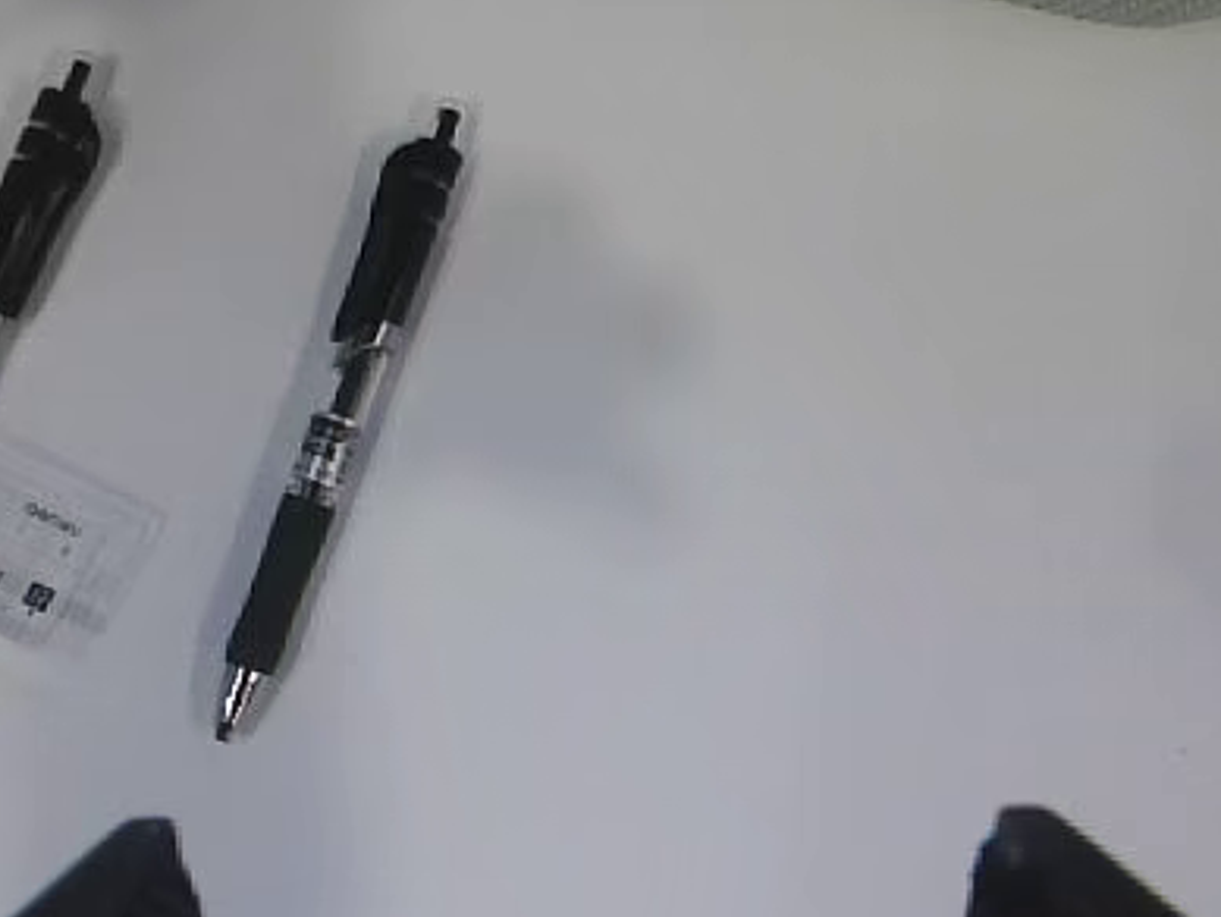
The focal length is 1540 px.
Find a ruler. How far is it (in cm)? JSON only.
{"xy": [29, 548], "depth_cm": 32.5}
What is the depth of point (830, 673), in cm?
34.6
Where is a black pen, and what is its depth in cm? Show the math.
Location: (419, 177)
Endpoints: (235, 734), (442, 111)
Size in the image = sqrt((442 - 235)^2 + (734 - 111)^2) = 656 px
Real size ≈ 14.6 cm
Distance from the camera = focal length * real size / size in the image = 1540 * 14.6 / 656 = 34.3 cm
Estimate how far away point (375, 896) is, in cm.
33.1
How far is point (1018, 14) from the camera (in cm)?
36.9
